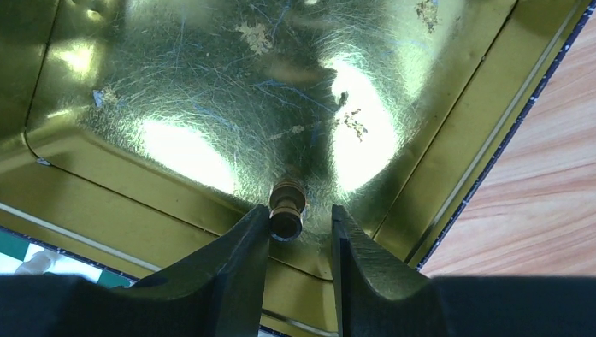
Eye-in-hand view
Relative to the camera, the tin floor @ <212, 65> sits at a depth of 6 inches.
From the viewpoint of this photo, the spot at pixel <157, 287> is 3 inches away.
The distance from the camera to the spot at pixel <295, 14> is 6 inches.
Relative to the camera, the spot at pixel <58, 147> sits at a depth of 6 inches.
Measured from the camera, the spot at pixel <90, 7> is 6 inches away.
